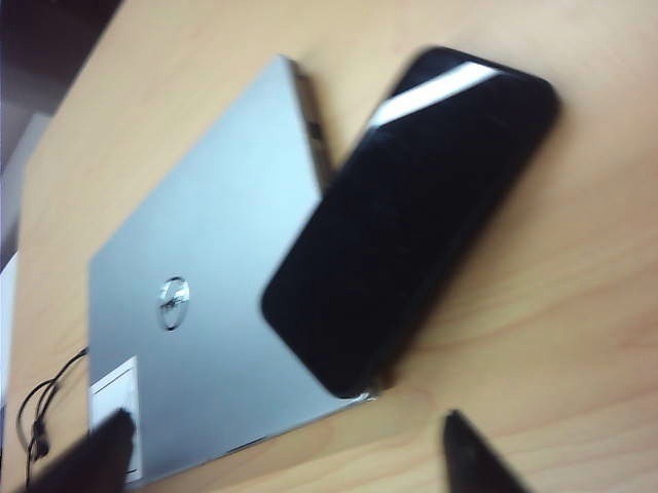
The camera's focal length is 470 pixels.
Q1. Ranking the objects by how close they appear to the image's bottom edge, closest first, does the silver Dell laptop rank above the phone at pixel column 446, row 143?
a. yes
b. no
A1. a

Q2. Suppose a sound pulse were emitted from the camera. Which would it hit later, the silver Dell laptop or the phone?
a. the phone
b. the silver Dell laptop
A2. b

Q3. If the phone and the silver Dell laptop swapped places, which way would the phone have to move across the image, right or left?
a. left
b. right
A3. a

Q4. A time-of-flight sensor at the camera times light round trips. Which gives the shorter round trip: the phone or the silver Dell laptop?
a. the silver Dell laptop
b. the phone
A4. b

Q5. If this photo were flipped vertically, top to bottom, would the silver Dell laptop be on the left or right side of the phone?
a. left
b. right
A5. a

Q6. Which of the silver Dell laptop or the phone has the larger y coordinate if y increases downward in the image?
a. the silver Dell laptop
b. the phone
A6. a

